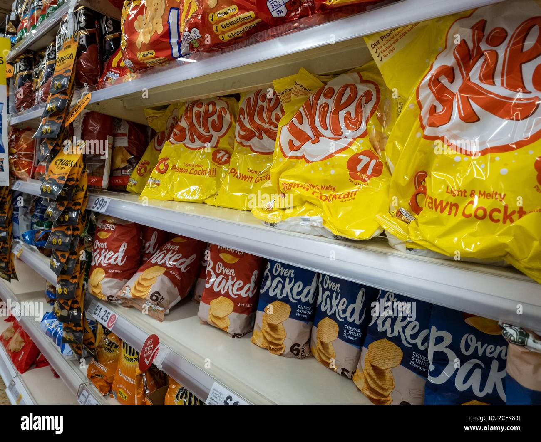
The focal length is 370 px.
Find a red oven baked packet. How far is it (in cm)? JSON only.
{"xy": [231, 290], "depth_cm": 88.0}
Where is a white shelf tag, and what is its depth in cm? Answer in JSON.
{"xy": [223, 396], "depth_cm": 66.5}
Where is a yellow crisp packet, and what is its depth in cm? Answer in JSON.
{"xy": [333, 157], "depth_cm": 66.6}
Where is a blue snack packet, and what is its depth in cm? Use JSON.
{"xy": [395, 351], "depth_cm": 65.4}
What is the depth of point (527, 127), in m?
0.44
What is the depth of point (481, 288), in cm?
43.5
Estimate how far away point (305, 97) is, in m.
0.75
